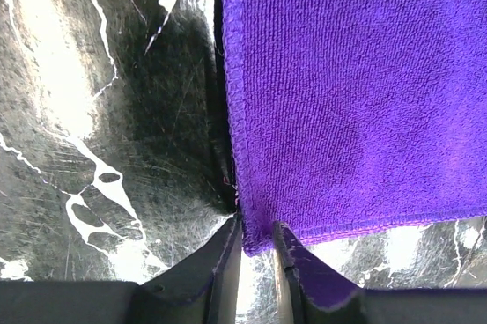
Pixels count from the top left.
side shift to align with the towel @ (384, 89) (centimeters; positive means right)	+5.0
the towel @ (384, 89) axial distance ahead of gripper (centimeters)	3.3
